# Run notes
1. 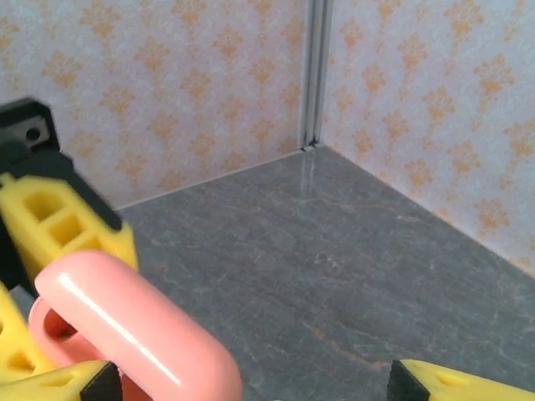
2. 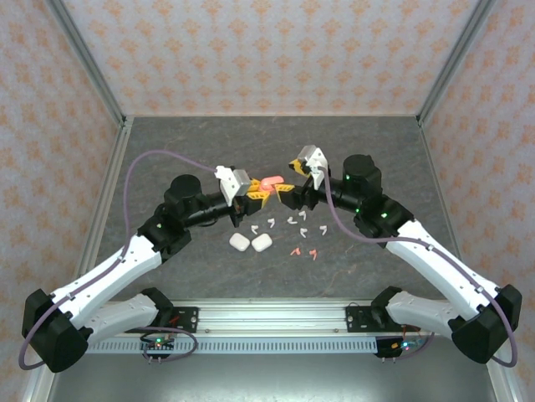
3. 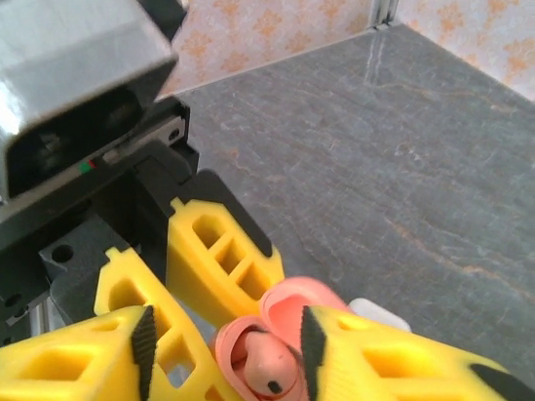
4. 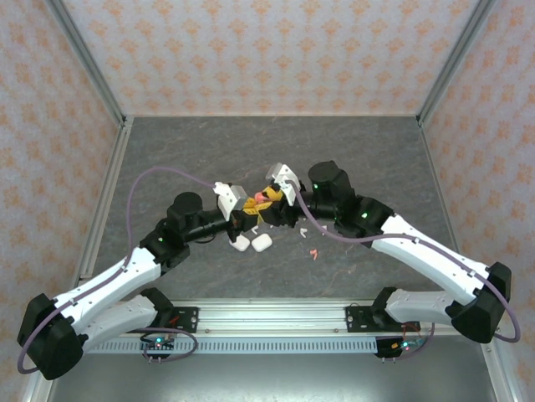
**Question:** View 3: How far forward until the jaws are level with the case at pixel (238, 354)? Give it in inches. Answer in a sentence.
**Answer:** The gripper's remaining advance to be level with the case at pixel (238, 354) is 0.4 in.

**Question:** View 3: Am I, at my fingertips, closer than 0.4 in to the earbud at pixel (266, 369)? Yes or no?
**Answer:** no

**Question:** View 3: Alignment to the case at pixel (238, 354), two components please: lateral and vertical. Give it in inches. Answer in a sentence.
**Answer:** Centering the claw on the case at pixel (238, 354) means moving it 0.1 in right and 0.9 in down.

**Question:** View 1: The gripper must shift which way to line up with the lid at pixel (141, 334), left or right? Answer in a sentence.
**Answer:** To bring the tool in line with the lid at pixel (141, 334), nudge it left.

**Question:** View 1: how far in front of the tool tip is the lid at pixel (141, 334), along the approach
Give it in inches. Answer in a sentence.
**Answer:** Measured along the approach axis, the fingertips are short of the lid at pixel (141, 334) by 0.2 in.

